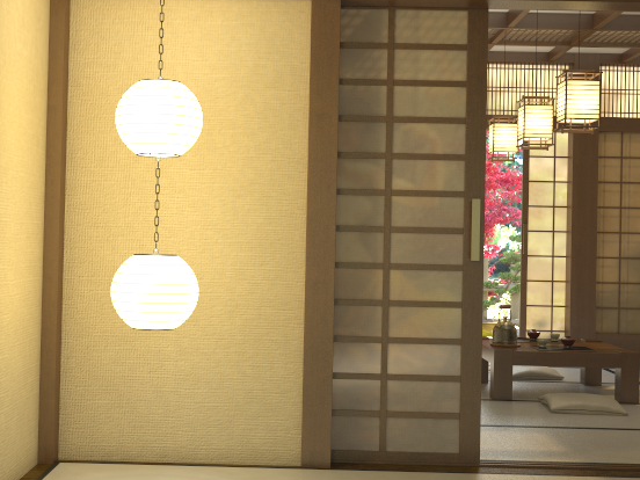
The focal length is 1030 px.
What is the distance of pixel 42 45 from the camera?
184 inches

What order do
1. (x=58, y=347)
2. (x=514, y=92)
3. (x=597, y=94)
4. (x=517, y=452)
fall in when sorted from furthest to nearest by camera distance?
(x=514, y=92)
(x=597, y=94)
(x=517, y=452)
(x=58, y=347)

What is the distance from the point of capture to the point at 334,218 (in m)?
4.87

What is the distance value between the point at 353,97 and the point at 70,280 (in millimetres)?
1633

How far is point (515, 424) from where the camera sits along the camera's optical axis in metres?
6.18

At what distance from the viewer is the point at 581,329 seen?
1024cm

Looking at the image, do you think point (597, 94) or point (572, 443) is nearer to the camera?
point (572, 443)

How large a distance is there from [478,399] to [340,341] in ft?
2.39

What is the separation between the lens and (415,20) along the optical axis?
506 cm

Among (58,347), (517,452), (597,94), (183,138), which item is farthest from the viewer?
(597,94)

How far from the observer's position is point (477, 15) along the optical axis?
199 inches

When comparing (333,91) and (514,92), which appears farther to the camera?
(514,92)

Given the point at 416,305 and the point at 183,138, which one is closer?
the point at 183,138

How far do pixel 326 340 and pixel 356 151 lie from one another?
3.08ft

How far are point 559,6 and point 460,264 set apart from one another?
4.38 feet

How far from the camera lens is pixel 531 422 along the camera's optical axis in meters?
6.27

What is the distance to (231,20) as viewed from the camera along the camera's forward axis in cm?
491

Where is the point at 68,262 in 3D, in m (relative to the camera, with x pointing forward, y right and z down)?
(4.89, -1.20, 0.11)

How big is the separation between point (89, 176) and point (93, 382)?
983mm

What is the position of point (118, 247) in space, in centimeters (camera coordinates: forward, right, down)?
(489, -96, 4)

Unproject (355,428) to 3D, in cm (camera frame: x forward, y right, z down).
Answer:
(505, 17, 92)

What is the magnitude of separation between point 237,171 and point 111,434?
139 centimetres

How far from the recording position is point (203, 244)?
16.1ft
